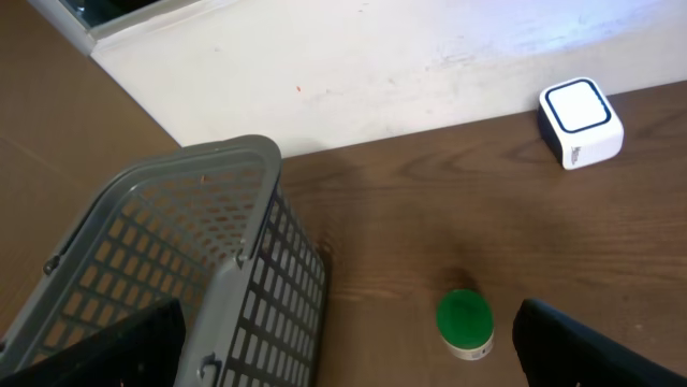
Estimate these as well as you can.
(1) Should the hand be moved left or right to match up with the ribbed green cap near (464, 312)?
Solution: right
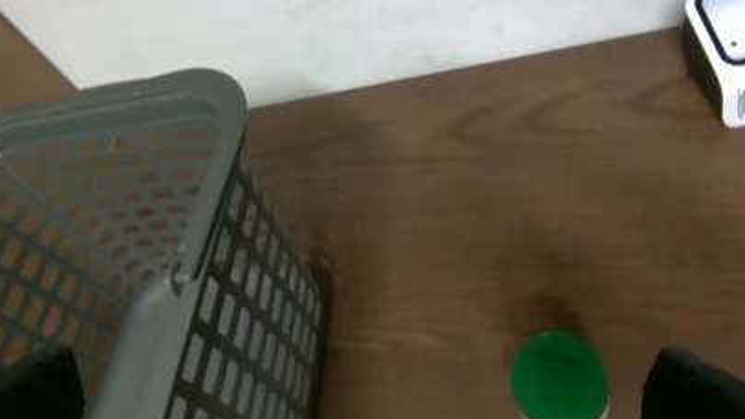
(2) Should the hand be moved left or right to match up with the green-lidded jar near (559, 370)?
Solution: right
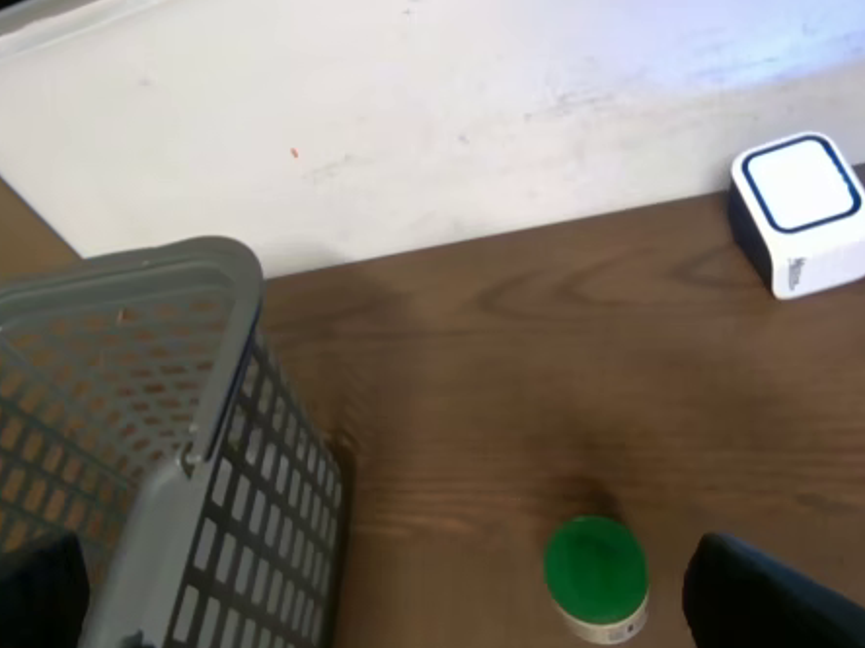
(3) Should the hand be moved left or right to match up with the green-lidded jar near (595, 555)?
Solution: right
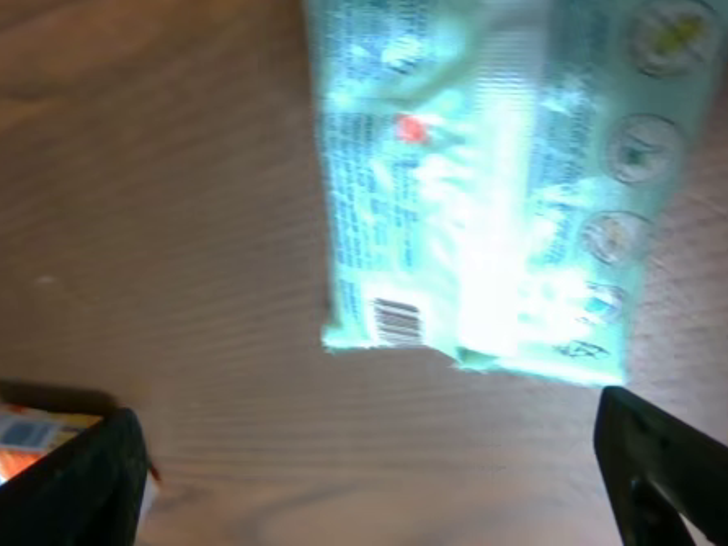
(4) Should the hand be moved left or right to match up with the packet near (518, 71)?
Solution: right
